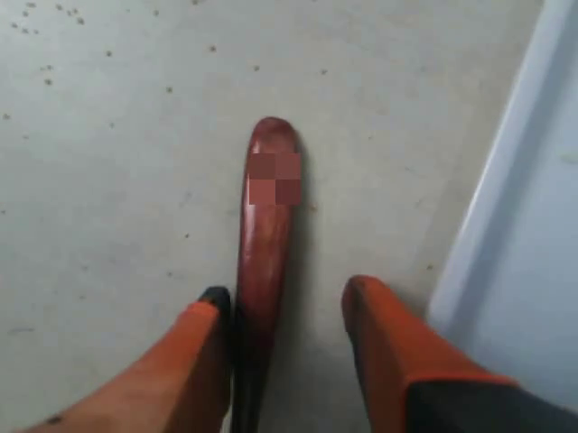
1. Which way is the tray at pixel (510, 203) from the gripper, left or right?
Right.
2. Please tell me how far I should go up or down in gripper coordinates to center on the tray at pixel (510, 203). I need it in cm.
3.0cm up.
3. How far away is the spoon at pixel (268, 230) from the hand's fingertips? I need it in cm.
~2.8cm.
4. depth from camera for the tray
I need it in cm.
~12.0cm.
